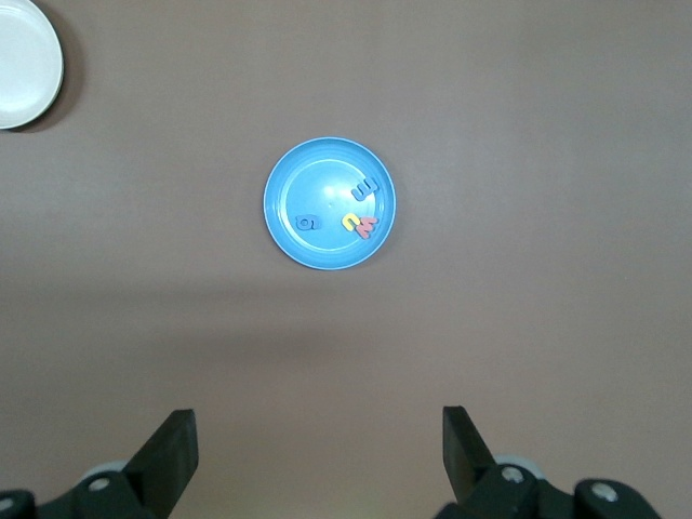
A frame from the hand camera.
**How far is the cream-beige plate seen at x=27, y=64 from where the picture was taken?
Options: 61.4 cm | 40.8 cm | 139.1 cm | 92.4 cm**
61.4 cm

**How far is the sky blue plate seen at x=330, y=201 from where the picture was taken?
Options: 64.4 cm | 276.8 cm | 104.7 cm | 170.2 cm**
64.4 cm

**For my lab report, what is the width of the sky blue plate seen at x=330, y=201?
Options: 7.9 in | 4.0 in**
7.9 in

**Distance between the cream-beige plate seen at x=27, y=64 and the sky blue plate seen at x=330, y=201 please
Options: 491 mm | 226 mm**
491 mm

